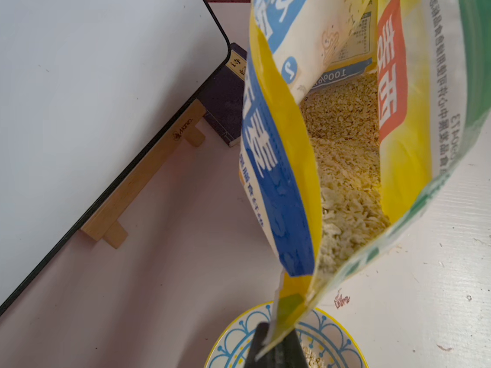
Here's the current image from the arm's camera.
If the image were cropped to keep only x < width / 2, would the wooden easel located at (101,227) be cut out?
no
Would a person facing the camera need to reach to their left to get the blue-patterned bowl located at (322,335)?
yes
Swinging the camera right or left: which one points it more away from the blue-patterned bowl located at (322,335)?
left
